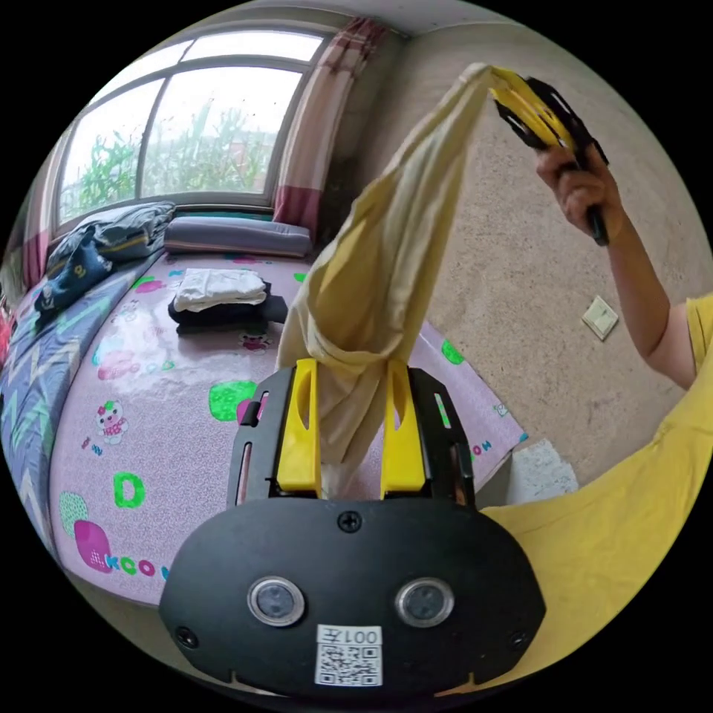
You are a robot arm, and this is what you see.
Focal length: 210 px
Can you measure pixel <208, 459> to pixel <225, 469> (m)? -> 0.052 meters
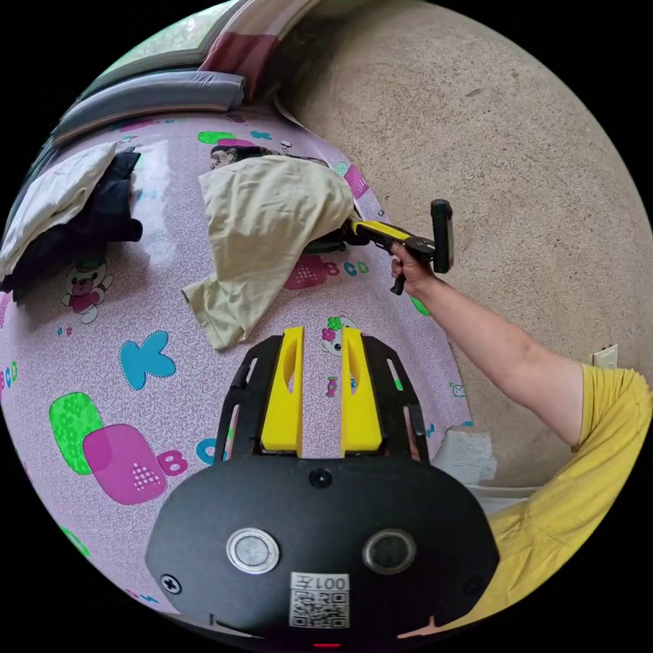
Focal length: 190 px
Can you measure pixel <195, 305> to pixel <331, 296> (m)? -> 0.283 meters
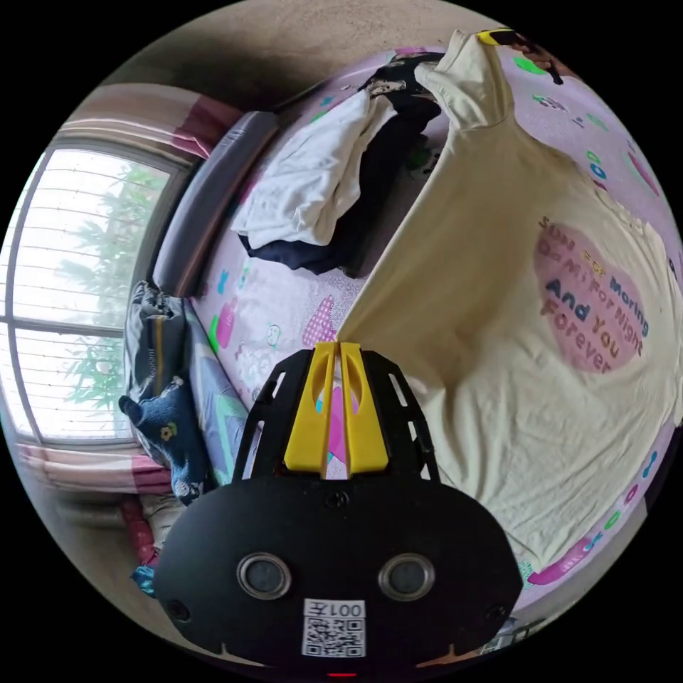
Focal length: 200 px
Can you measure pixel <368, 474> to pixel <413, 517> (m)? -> 0.023 meters
